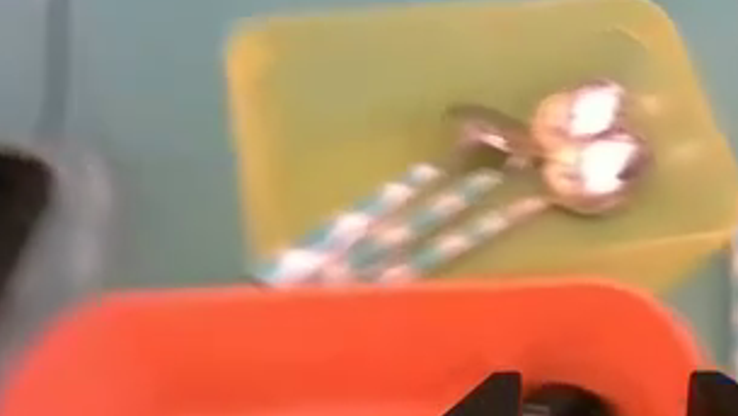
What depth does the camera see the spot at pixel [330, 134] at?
about 37.1 centimetres
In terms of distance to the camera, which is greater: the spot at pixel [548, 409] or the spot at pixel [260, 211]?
the spot at pixel [260, 211]
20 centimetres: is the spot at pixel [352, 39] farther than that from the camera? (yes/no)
yes
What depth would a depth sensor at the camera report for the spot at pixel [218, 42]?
about 40.2 centimetres
